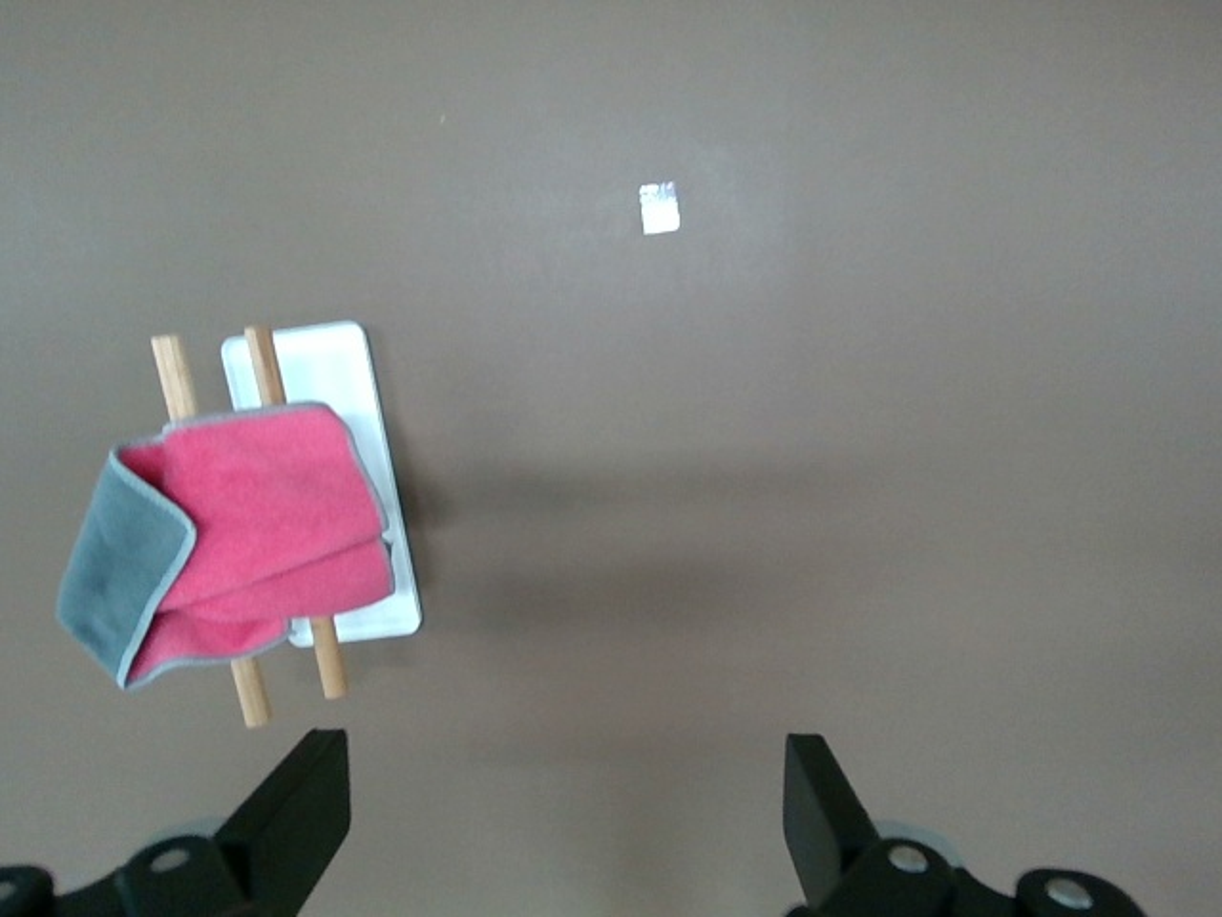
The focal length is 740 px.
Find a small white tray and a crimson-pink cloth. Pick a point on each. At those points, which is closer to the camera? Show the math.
Small white tray: at (325, 362), depth: about 54.0 cm
Crimson-pink cloth: at (270, 482), depth: about 43.3 cm
Compare the depths: 43.3 < 54.0
Closer: crimson-pink cloth
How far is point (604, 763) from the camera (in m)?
0.604
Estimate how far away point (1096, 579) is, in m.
0.567
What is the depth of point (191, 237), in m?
0.528
